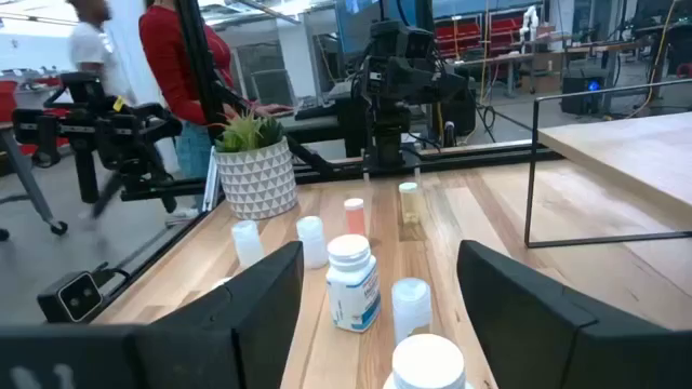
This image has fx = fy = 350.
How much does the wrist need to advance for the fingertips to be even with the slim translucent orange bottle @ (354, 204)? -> Close to 347 millimetres.
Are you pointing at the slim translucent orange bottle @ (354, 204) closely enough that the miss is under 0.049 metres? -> no
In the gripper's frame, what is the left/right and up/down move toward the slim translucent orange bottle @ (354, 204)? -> Go 8 millimetres to the left and 121 millimetres down.
